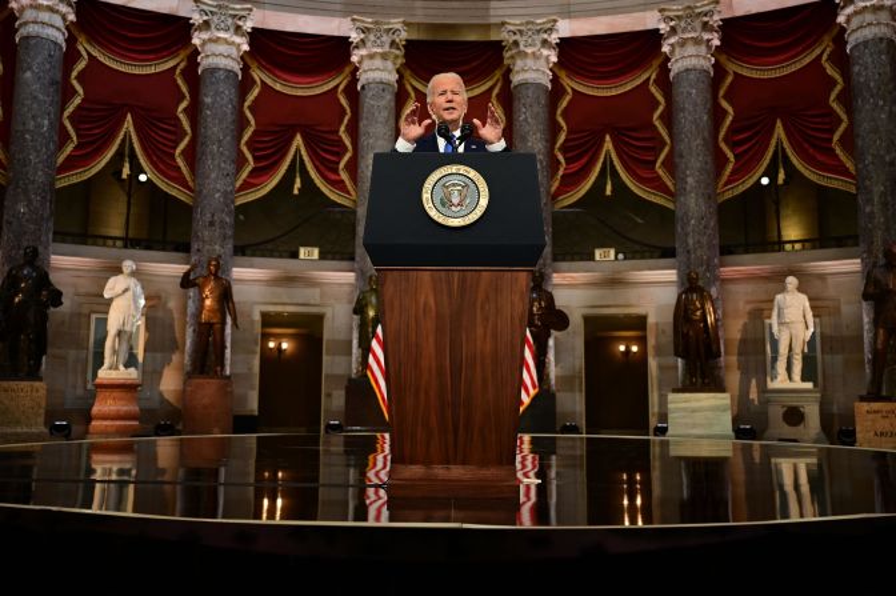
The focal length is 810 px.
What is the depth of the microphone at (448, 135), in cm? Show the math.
Edges: (439, 122), (455, 152)
Actual size across the line of sight ≈ 15.6 cm
Size in the image = √((455 − 439)² + (152 − 122)²) = 34 px
Distance = focal length × actual size / size in the image = 810 × 15.6 / 34 = 371.6 cm
